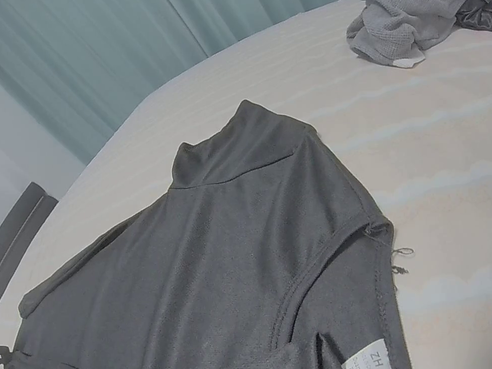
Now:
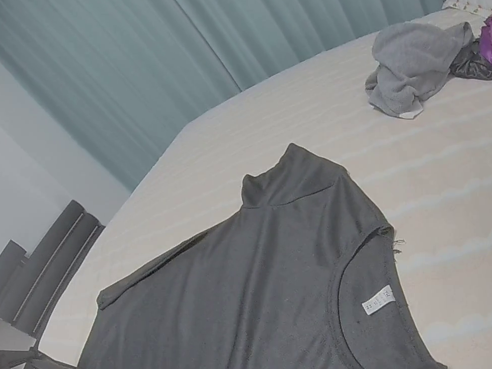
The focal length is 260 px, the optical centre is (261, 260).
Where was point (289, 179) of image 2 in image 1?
[235, 147]
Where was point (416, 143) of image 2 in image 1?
[420, 96]
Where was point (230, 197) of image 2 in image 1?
[164, 174]
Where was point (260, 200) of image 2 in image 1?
[194, 178]
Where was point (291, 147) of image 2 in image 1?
[244, 105]
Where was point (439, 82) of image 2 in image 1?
[443, 30]
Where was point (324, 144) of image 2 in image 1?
[288, 100]
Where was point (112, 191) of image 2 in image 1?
[74, 171]
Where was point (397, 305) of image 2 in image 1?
out of view
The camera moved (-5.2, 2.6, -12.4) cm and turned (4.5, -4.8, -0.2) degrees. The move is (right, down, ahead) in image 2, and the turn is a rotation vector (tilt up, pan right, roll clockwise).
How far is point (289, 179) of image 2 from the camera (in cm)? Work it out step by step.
Match in image 1: (235, 147)
Lens distortion: too large to triangulate
Depth by eye ≈ 43.5 cm
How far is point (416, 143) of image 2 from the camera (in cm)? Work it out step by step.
Match in image 1: (420, 96)
Lens distortion: too large to triangulate
Depth by eye ≈ 33.0 cm
